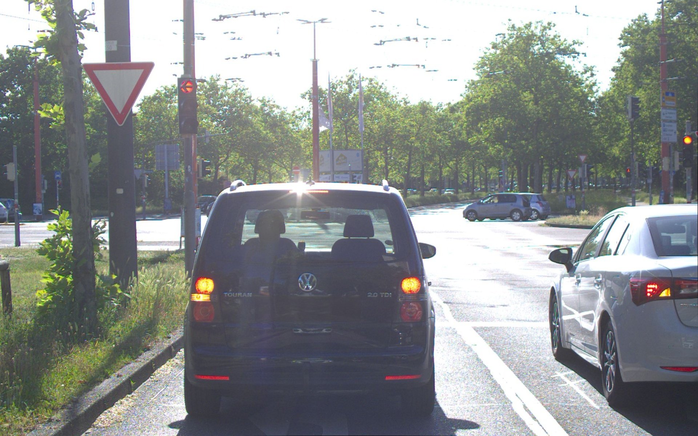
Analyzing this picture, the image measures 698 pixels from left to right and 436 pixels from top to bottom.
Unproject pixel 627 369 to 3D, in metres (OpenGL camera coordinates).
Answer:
(1.97, -1.09, -8.72)

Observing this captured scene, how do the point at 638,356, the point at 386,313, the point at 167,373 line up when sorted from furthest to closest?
the point at 167,373 > the point at 638,356 > the point at 386,313

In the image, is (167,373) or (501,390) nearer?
(501,390)

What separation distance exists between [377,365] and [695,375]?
2.07 m

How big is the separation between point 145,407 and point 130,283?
5.19 meters

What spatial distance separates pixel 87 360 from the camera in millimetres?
10155

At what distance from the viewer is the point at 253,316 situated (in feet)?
26.1

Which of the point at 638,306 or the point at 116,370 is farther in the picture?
the point at 116,370

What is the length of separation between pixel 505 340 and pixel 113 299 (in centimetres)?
418

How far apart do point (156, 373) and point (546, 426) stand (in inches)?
139

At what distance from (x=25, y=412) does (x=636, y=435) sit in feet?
13.0

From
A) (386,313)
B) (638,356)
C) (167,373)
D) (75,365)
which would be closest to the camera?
(386,313)

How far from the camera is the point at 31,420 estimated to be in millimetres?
7718

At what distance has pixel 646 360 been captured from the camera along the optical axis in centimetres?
837

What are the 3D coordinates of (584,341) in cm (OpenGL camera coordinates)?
(207, -111, -1085)

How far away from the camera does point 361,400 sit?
817 centimetres

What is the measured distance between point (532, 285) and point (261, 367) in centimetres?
1471

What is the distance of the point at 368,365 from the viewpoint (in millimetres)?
7929

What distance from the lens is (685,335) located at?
8.16 m

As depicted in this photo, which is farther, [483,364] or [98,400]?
[483,364]

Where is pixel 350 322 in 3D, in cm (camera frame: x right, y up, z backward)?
(3, -70, -805)

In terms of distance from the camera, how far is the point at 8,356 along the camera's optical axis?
9.56m

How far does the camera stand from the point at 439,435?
8088 millimetres
